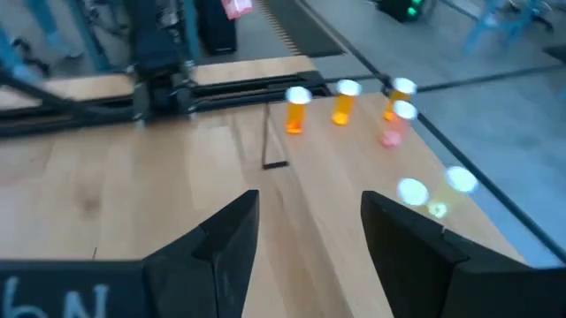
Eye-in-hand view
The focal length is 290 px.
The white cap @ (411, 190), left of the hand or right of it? right
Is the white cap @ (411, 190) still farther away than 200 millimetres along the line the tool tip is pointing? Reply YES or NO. NO
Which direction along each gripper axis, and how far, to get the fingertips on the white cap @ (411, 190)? 111 millimetres right, 67 millimetres down and 142 millimetres forward
